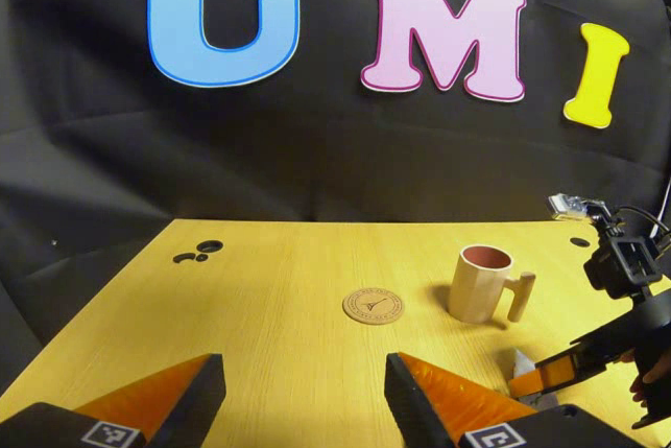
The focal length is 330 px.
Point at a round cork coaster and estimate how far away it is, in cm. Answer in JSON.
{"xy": [373, 304], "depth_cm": 46.0}
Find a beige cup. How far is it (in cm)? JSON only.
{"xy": [479, 285], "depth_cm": 38.2}
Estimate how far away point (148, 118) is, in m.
0.574
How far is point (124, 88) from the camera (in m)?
0.533
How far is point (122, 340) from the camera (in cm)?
36.3
